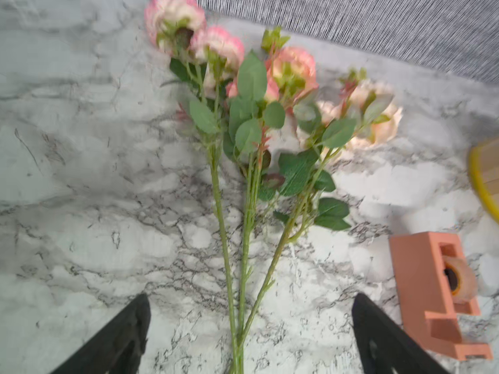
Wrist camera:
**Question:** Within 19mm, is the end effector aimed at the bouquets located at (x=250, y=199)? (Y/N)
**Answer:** N

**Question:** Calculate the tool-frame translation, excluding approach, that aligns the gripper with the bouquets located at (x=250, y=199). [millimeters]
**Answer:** 4 to the right; 43 down

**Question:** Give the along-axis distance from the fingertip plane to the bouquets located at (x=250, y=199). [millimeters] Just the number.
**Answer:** 151

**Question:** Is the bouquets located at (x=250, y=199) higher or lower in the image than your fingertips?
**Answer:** higher

